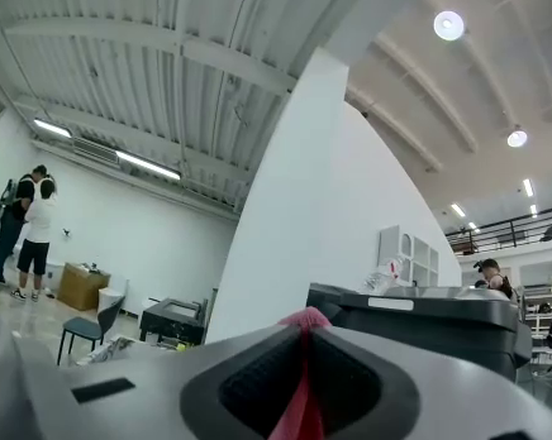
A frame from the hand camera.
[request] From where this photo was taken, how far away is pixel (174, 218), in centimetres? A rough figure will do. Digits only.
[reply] 379
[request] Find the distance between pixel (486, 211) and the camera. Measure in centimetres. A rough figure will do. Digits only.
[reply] 305
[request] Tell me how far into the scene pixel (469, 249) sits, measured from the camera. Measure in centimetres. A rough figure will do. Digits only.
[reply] 334
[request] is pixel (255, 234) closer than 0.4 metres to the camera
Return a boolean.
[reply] False
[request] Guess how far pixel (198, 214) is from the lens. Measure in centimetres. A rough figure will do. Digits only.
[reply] 397
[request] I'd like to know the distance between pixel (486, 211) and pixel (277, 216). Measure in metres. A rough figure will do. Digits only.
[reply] 5.76
